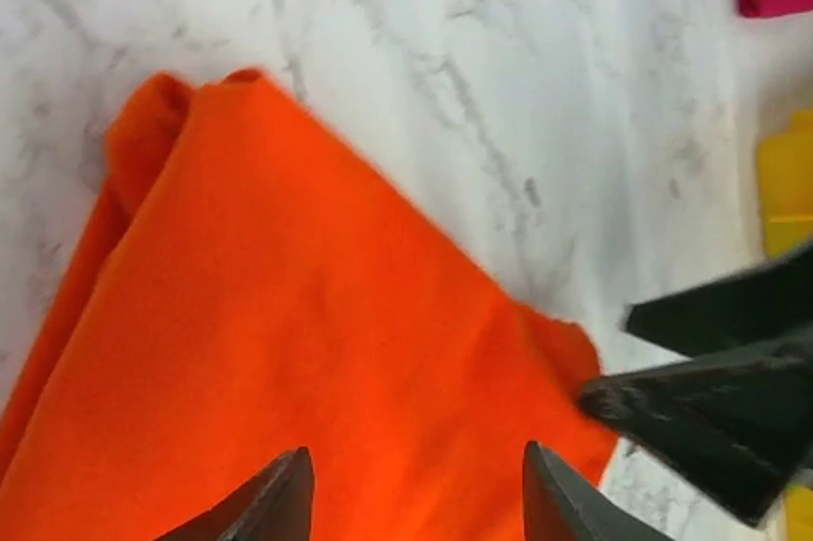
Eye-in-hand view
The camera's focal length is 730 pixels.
- How far does the orange cloth at [284, 410] sit to either side of the jaws?
- Approximately 3.8 centimetres to the left.
- Ignoring left-right and up-down, how far ahead of the fingers along the gripper's axis is the orange cloth at [284, 410]?
- About 4.5 centimetres.
